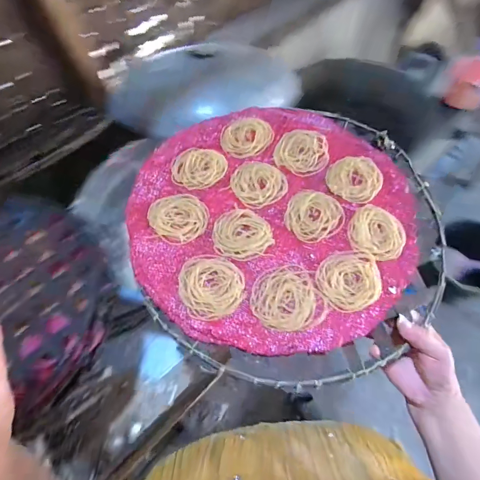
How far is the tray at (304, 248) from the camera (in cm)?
42.3
